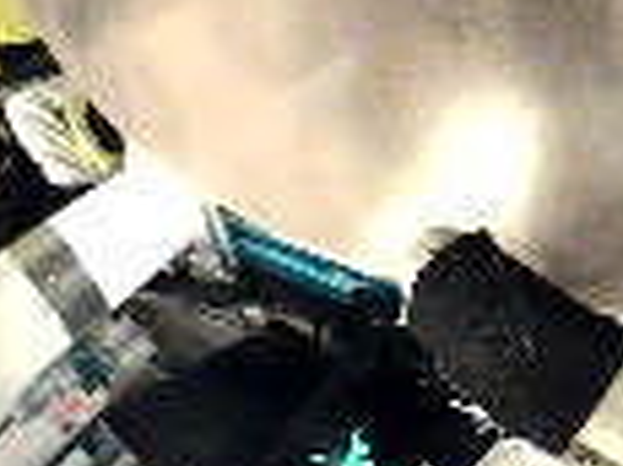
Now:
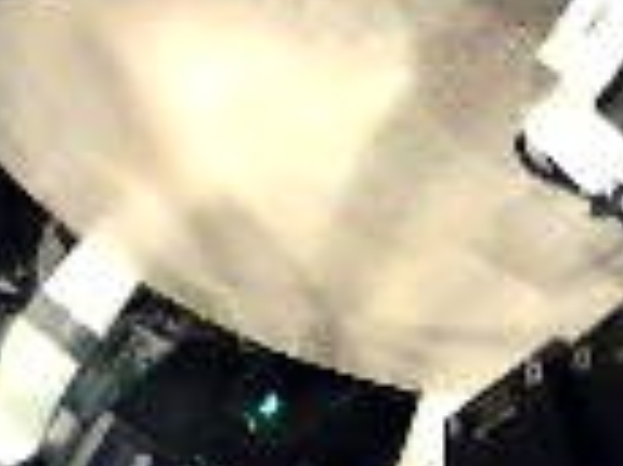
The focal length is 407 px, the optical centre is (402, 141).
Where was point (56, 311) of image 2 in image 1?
[57, 254]
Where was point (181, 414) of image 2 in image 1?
[216, 448]
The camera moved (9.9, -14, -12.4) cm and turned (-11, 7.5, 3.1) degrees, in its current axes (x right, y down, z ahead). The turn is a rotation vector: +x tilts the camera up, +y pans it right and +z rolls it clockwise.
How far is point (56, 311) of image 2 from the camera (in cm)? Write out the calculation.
In image 1: (57, 254)
Lens distortion: too large to triangulate
Depth by eye ≈ 34.9 cm
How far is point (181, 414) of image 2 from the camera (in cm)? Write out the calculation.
In image 1: (216, 448)
Lens distortion: too large to triangulate
Depth by eye ≈ 40.2 cm
